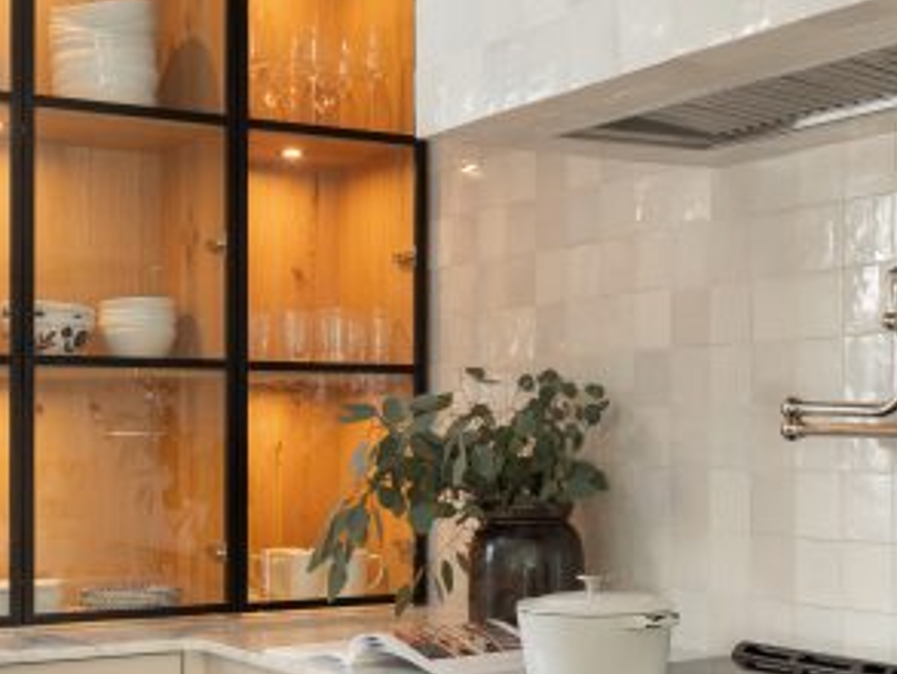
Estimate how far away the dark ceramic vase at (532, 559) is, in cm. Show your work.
Opposite edges: (513, 509), (513, 625)
Real size ≈ 19.3 cm
Apparent size = 625 - 509 = 116 px
Focal length ≈ 1690 px
Depth = focal length · real size / apparent size = 1690 · 19.3 / 116 = 281.2 cm
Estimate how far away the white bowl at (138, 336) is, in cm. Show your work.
Opposite edges: (100, 333), (176, 337)
Real size ≈ 15.0 cm
Apparent size = √((176 - 100)² + (337 - 333)²) = 76 px
Depth = focal length · real size / apparent size = 1690 · 15.0 / 76 = 333.6 cm
